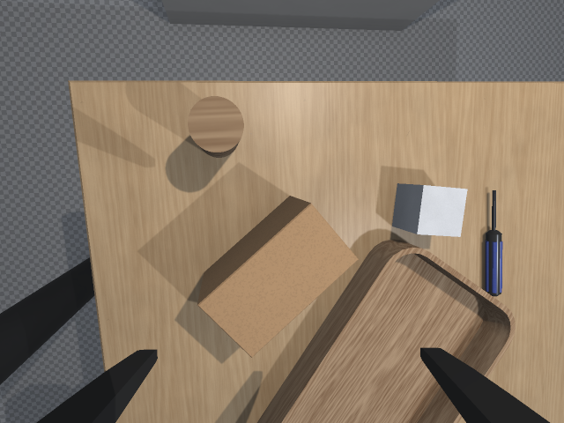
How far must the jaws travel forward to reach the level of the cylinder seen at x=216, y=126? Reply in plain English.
About 0.089 m along the axis.
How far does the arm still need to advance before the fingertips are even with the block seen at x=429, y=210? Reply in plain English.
Approx. 0.153 m.
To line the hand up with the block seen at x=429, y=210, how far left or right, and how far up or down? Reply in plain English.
Just 0.118 m right and 0.041 m up.
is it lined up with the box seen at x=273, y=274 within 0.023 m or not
Yes.
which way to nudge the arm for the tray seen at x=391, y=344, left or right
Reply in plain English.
Right, no doubt.
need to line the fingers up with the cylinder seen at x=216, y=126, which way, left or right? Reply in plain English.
I'm going with left.
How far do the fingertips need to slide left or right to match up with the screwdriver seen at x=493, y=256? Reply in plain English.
0.204 m right to line up with the screwdriver seen at x=493, y=256.
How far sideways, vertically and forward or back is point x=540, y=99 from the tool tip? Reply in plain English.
0.252 m right, 0.147 m up and 0.216 m forward.
